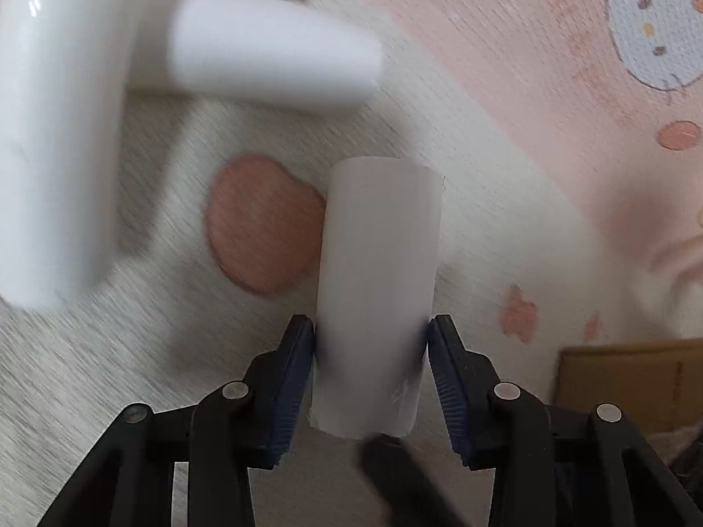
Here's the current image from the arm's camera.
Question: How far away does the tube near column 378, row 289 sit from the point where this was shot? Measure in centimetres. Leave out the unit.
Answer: 11.3

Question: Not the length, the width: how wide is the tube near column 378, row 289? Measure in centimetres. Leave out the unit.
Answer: 4.0

